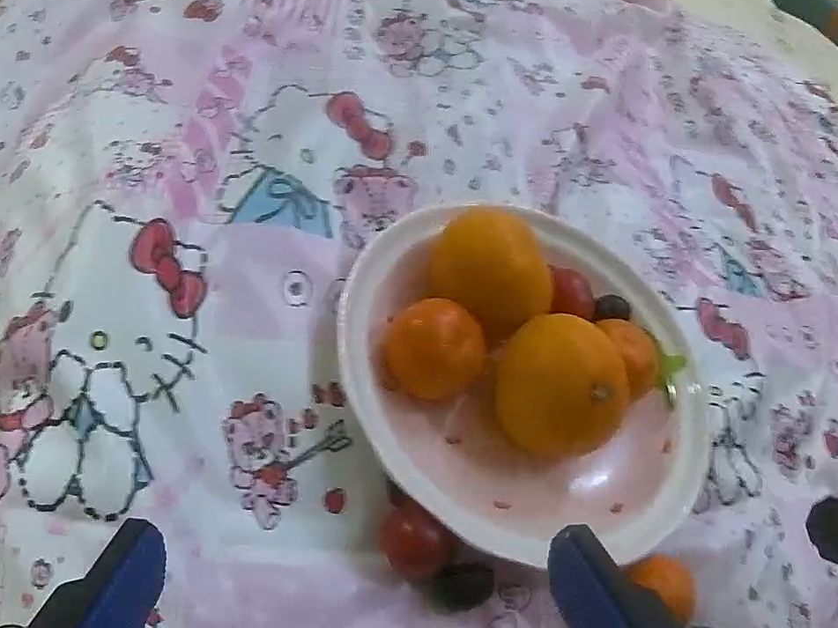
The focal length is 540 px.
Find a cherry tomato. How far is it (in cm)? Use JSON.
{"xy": [418, 547], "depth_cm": 19.6}
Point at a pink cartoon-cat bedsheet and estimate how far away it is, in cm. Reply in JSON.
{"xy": [236, 74], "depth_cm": 30.8}
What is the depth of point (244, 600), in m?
0.187
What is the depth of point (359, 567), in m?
0.206
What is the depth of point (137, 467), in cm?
18.8
